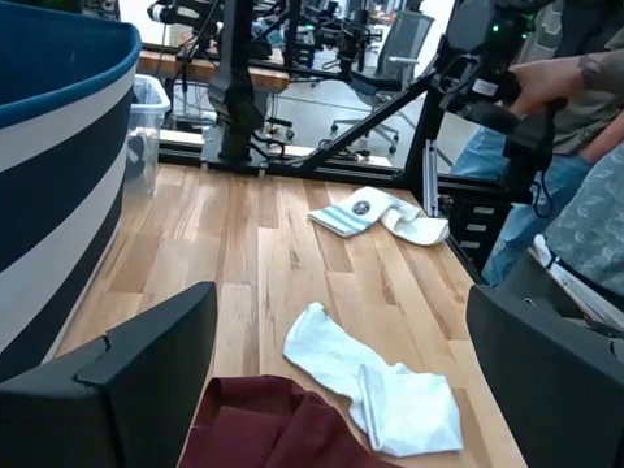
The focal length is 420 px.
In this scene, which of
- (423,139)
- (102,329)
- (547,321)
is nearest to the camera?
(547,321)

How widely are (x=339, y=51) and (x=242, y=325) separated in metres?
2.012

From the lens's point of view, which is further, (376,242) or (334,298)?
(376,242)

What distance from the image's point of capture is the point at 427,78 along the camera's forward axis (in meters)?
0.816

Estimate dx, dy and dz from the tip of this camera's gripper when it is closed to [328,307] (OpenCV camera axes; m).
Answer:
(0.012, 0.074, 0.431)

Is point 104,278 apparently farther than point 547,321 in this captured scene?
Yes

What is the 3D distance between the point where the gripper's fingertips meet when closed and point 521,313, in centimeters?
4.2

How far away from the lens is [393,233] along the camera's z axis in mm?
747

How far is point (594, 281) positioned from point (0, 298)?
9.881 ft

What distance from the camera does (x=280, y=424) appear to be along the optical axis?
0.341m

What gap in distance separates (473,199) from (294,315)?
62.1 centimetres

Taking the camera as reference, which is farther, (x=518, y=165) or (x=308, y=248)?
(x=518, y=165)

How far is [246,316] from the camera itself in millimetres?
501

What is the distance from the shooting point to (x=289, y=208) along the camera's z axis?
76.6cm

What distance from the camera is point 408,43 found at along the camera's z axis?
4214 millimetres

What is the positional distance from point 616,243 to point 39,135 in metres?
2.935

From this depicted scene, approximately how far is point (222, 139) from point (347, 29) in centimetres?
159.1

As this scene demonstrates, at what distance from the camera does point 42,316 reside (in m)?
0.340

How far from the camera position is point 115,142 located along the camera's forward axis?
407mm

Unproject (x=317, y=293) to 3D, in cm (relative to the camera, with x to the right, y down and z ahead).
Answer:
(0.8, 7.9, 56.4)

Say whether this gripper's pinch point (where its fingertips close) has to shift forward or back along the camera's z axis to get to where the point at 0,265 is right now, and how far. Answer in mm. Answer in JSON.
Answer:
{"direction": "forward", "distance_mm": 147}

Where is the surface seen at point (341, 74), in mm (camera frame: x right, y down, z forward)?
(155, -849, 2253)

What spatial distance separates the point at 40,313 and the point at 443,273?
1.746 ft

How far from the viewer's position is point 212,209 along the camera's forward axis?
0.714m

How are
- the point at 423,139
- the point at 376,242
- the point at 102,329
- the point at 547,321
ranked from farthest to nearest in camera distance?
1. the point at 423,139
2. the point at 376,242
3. the point at 102,329
4. the point at 547,321

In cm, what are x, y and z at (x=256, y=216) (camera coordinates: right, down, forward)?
(-9.5, -3.0, 72.0)

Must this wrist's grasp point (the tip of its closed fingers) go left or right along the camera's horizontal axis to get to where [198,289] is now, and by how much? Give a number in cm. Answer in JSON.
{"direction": "left", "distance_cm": 3.6}
